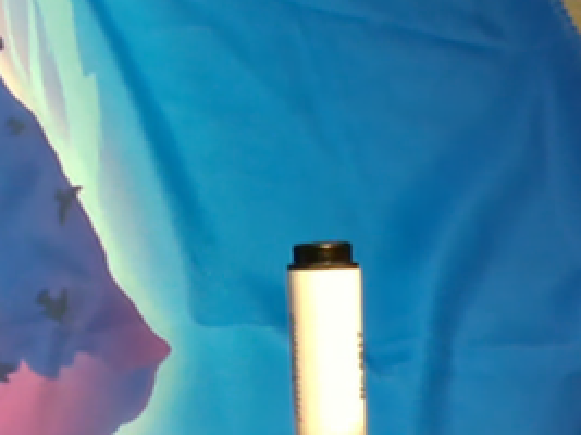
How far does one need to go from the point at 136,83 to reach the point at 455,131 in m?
0.198

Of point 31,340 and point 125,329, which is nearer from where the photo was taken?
point 31,340

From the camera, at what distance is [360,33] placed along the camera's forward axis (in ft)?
1.845

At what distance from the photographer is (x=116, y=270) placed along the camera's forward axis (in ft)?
1.254

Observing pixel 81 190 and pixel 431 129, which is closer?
pixel 81 190

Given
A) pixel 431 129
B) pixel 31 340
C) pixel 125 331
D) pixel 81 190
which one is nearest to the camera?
pixel 31 340

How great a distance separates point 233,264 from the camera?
0.416 m

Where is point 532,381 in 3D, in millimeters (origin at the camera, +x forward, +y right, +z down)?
(480, 112, 77)

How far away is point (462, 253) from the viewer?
0.505m

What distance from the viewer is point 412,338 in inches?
17.83

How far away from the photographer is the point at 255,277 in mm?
420

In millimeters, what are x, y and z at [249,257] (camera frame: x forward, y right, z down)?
(424, -18, 17)

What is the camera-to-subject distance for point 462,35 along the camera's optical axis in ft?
2.014

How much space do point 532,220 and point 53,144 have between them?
27.1cm

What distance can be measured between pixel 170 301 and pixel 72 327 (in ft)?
0.146

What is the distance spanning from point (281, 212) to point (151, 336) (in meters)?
0.104

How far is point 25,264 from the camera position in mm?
362

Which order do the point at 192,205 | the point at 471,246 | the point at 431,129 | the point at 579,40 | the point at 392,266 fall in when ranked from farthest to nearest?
the point at 579,40, the point at 431,129, the point at 471,246, the point at 392,266, the point at 192,205

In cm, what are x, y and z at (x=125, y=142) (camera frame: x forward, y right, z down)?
(42.0, -7.1, -3.3)

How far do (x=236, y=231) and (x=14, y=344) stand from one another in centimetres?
12.1

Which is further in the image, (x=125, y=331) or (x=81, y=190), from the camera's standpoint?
(x=81, y=190)

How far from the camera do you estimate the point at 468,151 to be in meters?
0.554

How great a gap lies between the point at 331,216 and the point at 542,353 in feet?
0.405
